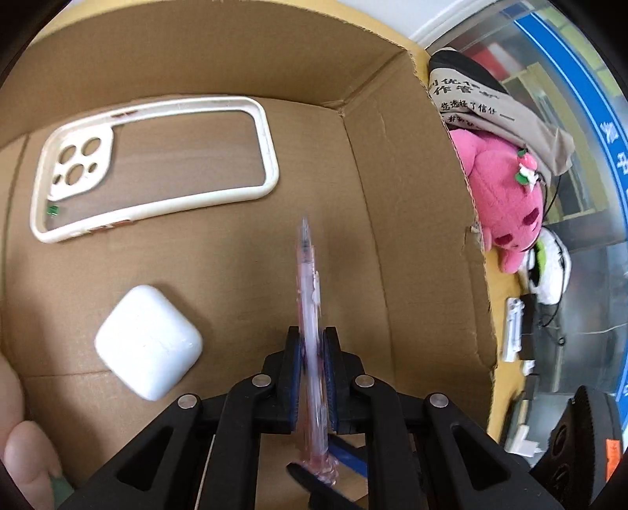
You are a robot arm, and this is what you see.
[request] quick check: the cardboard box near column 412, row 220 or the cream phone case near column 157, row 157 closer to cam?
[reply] the cream phone case
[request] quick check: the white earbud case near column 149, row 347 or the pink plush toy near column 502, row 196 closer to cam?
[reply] the white earbud case
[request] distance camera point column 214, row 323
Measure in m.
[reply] about 0.111 m
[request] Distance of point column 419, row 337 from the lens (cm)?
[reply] about 13.9 cm
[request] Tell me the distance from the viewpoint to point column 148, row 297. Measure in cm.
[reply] about 8.1 cm
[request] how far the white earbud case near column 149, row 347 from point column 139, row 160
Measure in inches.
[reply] about 3.8 in
